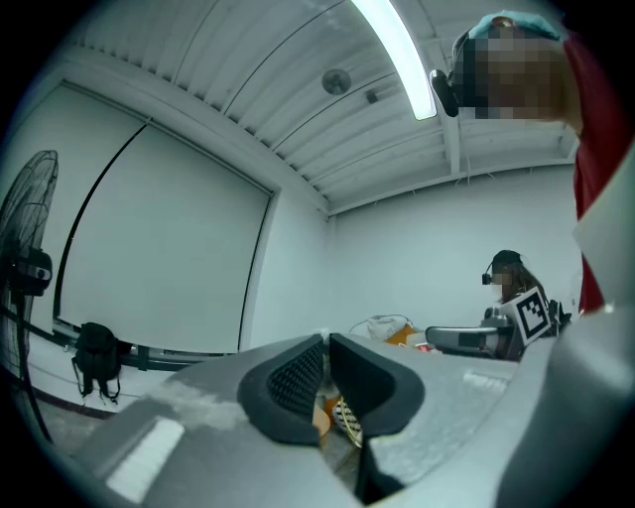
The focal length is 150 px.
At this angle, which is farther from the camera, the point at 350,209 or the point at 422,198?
the point at 350,209

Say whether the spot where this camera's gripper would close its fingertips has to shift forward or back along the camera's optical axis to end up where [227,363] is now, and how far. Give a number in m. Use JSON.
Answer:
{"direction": "back", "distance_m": 0.046}

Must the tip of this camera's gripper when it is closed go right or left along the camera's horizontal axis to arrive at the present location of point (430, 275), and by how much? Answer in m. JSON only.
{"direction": "right", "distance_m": 1.210}

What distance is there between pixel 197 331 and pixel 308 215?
1946 millimetres

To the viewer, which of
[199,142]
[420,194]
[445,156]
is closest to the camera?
[199,142]

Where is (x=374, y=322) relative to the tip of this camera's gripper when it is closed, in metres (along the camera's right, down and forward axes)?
(0.496, 0.576, 1.173)

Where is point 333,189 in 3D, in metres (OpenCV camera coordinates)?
(0.209, -1.039, 2.205)

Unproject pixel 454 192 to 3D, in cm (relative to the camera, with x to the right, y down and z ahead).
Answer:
(174.8, -81.8, 147.1)

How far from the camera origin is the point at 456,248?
1.329m

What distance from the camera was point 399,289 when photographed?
160.1cm

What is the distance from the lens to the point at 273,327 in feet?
4.672

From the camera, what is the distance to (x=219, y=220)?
134.3 cm

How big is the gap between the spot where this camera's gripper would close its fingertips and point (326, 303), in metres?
2.083

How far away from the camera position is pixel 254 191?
172.5 centimetres

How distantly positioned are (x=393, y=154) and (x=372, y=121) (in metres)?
0.499

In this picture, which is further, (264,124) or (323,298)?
(323,298)

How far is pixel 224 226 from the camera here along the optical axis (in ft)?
4.532

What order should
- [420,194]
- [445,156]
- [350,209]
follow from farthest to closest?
1. [350,209]
2. [420,194]
3. [445,156]

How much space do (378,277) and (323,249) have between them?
949 mm

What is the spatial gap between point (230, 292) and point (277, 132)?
1.827 m

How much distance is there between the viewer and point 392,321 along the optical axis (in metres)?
1.226

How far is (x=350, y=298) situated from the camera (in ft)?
6.295

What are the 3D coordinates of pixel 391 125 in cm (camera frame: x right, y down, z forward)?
(74.4, -136.9, 118.6)

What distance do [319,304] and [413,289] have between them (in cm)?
123.0

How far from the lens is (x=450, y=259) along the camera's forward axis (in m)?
1.342

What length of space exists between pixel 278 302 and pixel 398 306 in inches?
52.77

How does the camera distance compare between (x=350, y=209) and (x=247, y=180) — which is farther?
(x=350, y=209)
